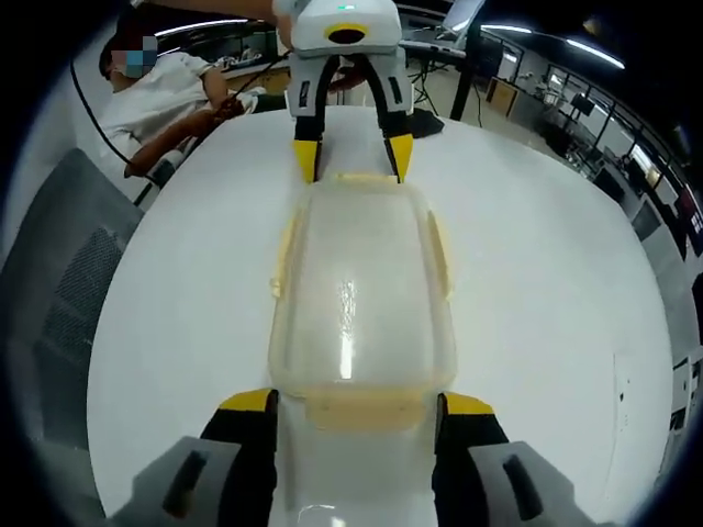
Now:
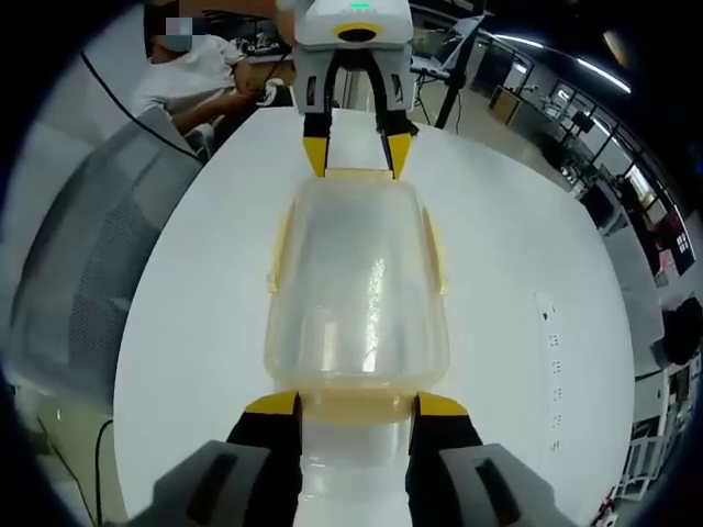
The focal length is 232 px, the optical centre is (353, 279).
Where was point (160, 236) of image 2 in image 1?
[94, 340]
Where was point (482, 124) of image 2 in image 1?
[484, 118]
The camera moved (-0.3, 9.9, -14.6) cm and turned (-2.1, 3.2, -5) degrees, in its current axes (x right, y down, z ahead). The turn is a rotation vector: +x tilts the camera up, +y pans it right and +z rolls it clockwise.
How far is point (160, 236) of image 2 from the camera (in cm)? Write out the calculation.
In image 1: (94, 340)
Lens distortion: too large to triangulate
Depth: about 24.8 cm
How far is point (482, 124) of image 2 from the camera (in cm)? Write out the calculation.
In image 1: (484, 118)
Lens distortion: too large to triangulate
Depth: about 237.2 cm
